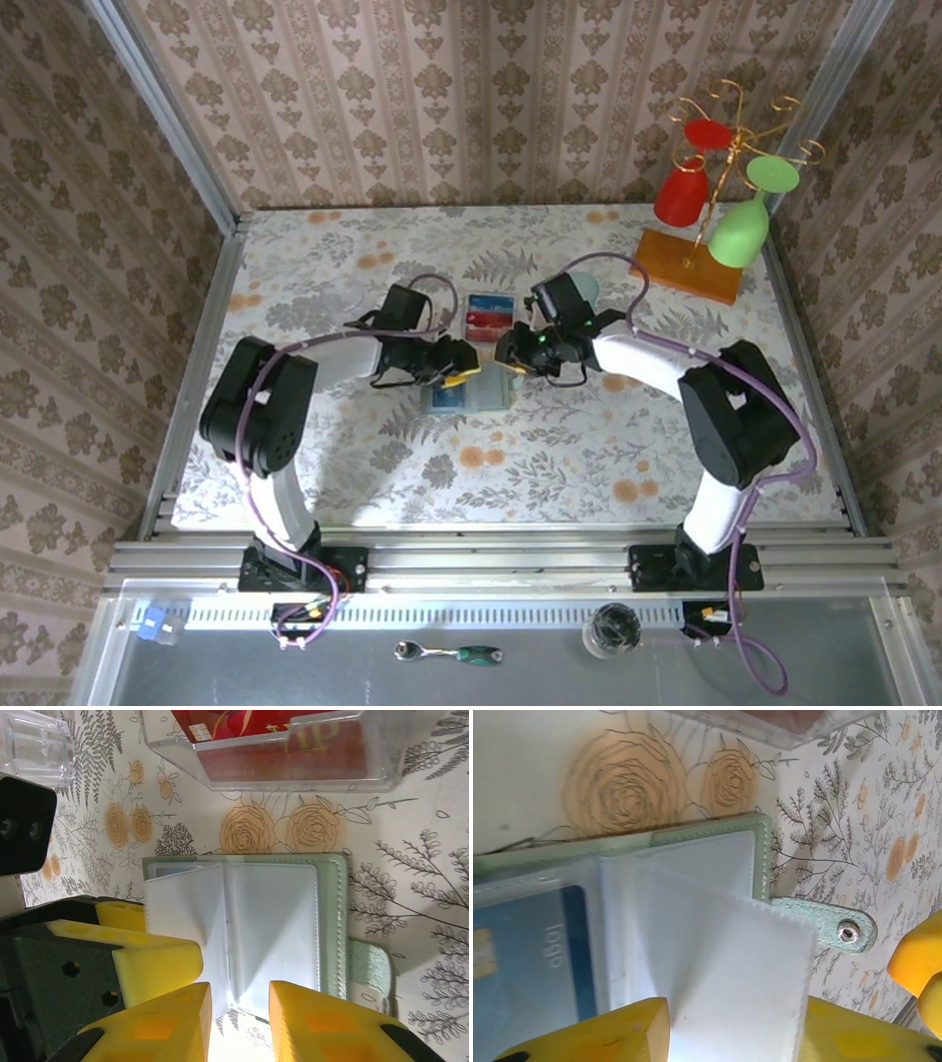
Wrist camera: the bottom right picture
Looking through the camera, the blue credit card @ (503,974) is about 8 cm away.
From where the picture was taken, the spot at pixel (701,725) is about 11 cm away.
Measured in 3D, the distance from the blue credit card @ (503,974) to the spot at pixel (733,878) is 8 cm.
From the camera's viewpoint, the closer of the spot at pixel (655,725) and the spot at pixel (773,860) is the spot at pixel (655,725).
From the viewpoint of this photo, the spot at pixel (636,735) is 10 cm away.
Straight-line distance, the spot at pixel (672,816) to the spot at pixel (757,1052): 7 cm.
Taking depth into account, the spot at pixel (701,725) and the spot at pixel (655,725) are 2 cm apart.
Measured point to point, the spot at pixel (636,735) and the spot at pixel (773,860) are 9 cm apart.
